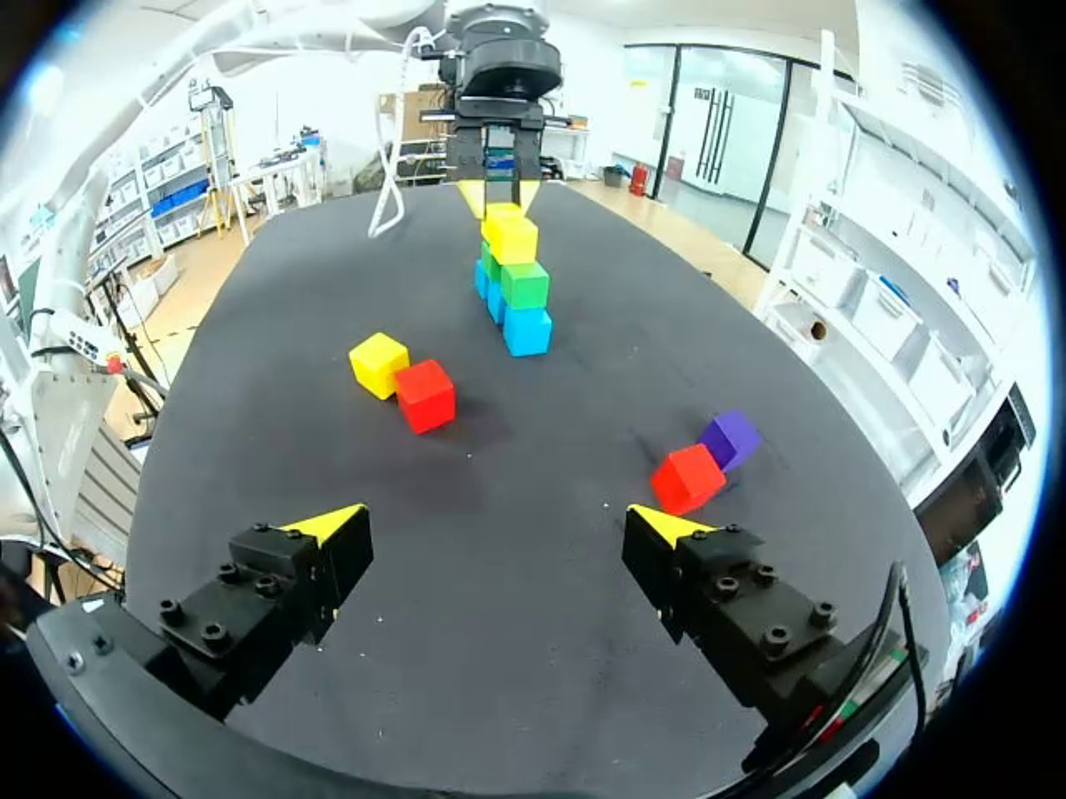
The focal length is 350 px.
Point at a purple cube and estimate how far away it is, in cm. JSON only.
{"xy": [730, 436], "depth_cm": 19.6}
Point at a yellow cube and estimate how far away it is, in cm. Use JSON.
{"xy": [508, 233], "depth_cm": 24.8}
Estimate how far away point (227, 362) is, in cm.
25.0
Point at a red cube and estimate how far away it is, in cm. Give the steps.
Pixel: (423, 387)
Opposite edges: (414, 367), (438, 425)
Span in the image = sqrt((438 - 414)^2 + (425 - 367)^2) = 63 px
Real span: about 4.0 cm
Distance = focal length * real span / span in the image = 350 * 4.0 / 63 = 22.2 cm
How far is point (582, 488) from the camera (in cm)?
19.6
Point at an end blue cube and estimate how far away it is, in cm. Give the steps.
Pixel: (527, 328)
Opposite edges: (503, 334), (550, 331)
Span in the image = sqrt((550 - 503)^2 + (334 - 331)^2) = 47 px
Real span: about 3.6 cm
Distance = focal length * real span / span in the image = 350 * 3.6 / 47 = 26.8 cm
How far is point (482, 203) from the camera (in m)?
0.273
